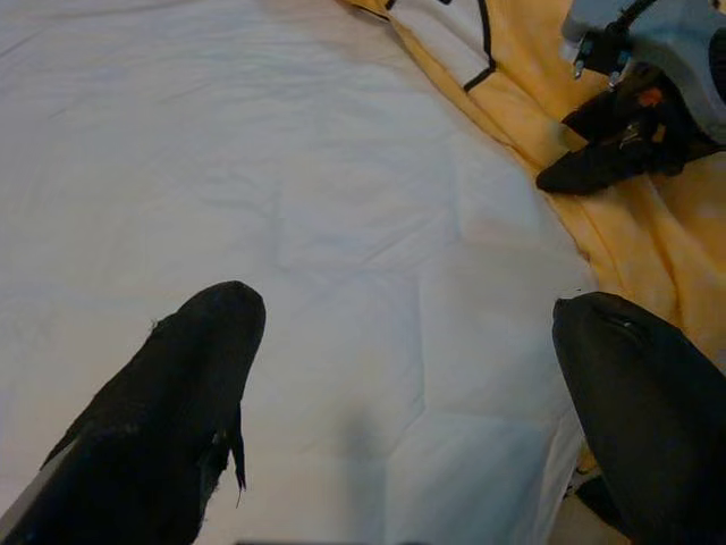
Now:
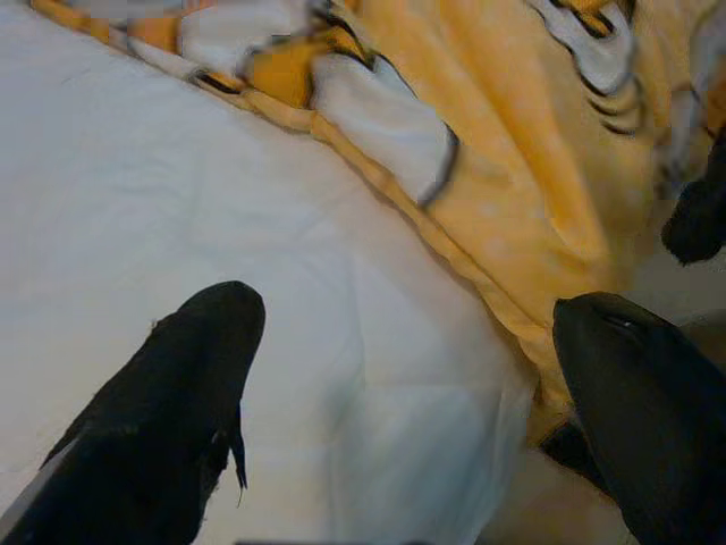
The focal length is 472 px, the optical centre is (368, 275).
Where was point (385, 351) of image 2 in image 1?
[445, 378]
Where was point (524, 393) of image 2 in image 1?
[576, 438]
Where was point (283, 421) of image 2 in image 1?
[342, 433]
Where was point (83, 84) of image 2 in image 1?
[183, 97]
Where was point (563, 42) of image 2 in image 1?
hidden
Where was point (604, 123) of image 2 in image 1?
hidden
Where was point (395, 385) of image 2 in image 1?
[453, 412]
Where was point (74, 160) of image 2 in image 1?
[170, 165]
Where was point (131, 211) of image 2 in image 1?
[217, 217]
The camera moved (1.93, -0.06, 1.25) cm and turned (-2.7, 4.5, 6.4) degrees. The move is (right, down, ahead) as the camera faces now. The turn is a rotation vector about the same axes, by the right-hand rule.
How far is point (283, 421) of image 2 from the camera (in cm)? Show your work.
Same point in image 1: (342, 433)
Lens distortion: small
With the camera's turn undone = (342, 433) rotated by (2.7, -4.5, -6.4) degrees = (322, 413)
Shift in x = 322 − 283 = 39 px
Pixels from centre = 322 − 368 = -46 px
Depth = (focal length × move right − pixels from centre × move ahead) / shift = (472 × 1.93 − (-46) × 1.25) / 39 = (910.96 − (-57.5)) / 39 = 968.46 / 39 = 24.8 cm
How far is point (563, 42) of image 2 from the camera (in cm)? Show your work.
Same point in image 1: hidden, so can't triangulate
Estimated depth ≈ 32.2 cm
